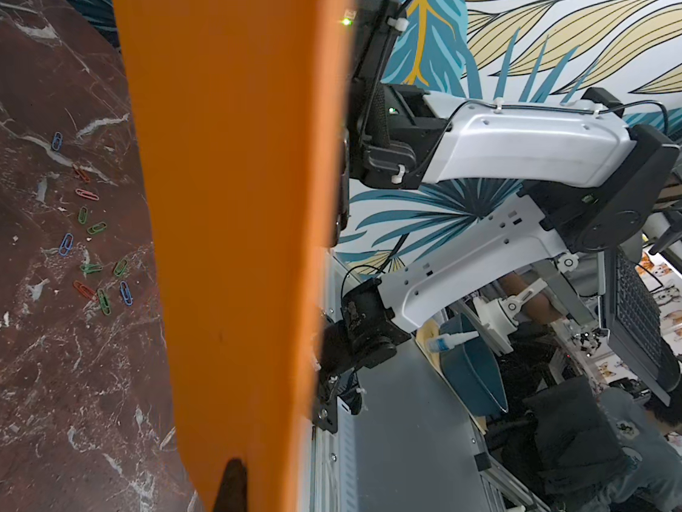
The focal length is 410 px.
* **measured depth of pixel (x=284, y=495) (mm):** 72
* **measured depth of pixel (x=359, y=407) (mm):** 649
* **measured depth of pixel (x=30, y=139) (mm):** 383
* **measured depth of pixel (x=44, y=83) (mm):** 441
